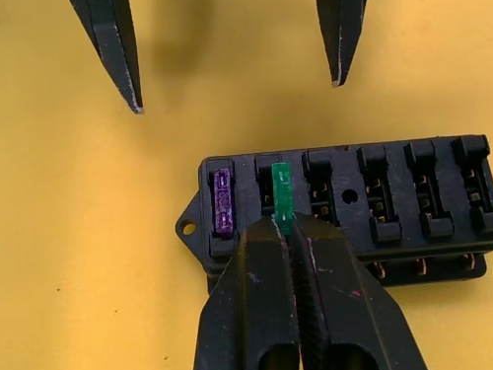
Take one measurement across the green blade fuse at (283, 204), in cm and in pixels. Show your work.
True span: about 2.1 cm
Opposite edges: (281, 162), (285, 235)
Apparent span = sqrt((285 - 281)^2 + (235 - 162)^2) = 73 px
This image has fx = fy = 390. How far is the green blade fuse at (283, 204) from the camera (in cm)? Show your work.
Depth = focal length * true span / apparent span = 390 * 2.1 / 73 = 11.2 cm
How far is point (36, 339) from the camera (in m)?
0.131
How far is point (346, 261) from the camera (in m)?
0.072
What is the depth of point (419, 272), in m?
0.125
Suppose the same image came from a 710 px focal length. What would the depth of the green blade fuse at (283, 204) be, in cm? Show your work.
Depth = focal length * true span / apparent span = 710 * 2.1 / 73 = 20.4 cm
